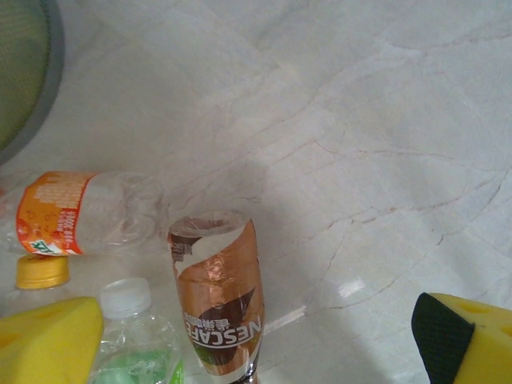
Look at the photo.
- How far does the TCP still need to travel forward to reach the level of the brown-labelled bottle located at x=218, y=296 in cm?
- Approximately 7 centimetres.
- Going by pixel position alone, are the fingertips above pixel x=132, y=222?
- No.
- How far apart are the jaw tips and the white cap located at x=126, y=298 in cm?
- Approximately 15 centimetres.
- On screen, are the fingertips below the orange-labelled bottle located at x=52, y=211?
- Yes.
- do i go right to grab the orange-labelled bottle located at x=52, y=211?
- No.
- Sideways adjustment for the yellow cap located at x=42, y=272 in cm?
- Left 14 centimetres.
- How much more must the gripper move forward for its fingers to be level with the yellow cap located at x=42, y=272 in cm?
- Approximately 9 centimetres.
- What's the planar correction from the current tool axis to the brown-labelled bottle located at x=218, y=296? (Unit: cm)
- Left 2 centimetres, down 7 centimetres.
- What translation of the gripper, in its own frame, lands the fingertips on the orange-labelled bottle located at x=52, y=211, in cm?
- Left 12 centimetres, down 2 centimetres, forward 10 centimetres.
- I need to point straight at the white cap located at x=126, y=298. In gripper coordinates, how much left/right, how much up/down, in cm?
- Left 9 centimetres, down 8 centimetres.
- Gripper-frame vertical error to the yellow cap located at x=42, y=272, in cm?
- Down 6 centimetres.
